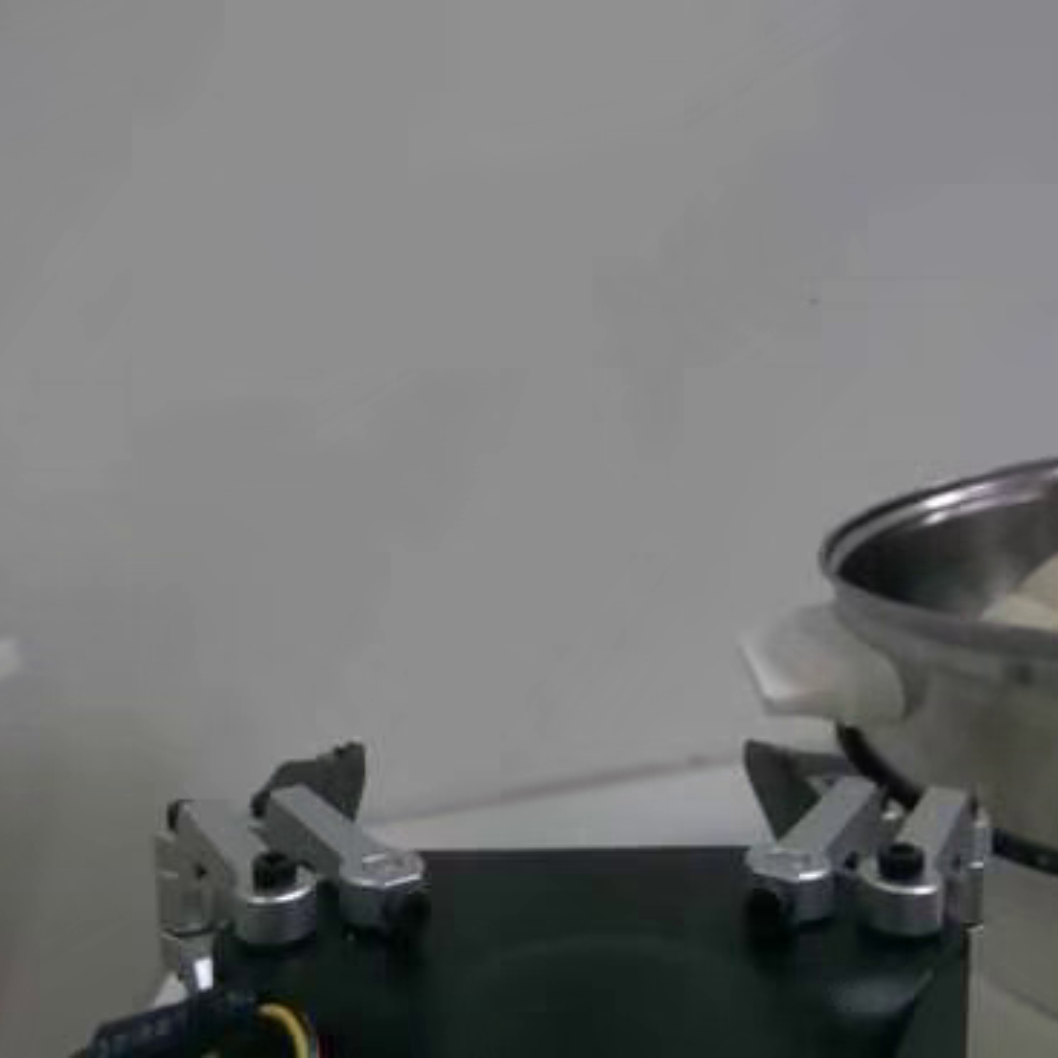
(1) 3 centimeters wide hole, the handle pass or not
(yes/no)
Solution: No
